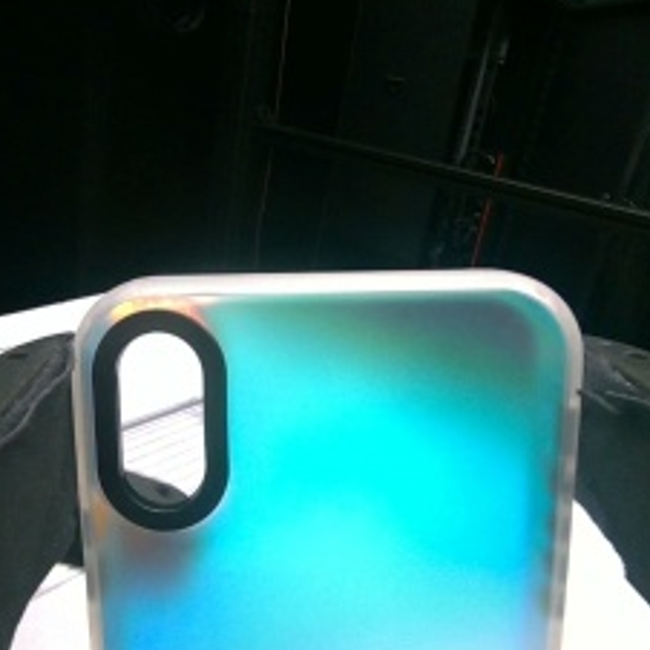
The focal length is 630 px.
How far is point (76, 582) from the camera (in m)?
0.280
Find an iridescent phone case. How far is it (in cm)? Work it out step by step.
Position in the image: (358, 553)
Endpoints: (81, 473), (570, 473)
Size in pixels = 570 - 81 = 489 px
Actual size ≈ 6.3 cm
Distance from the camera = focal length × actual size / size in pixels = 630 × 6.3 / 489 = 8.1 cm
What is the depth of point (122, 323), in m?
0.076
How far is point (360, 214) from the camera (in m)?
1.556
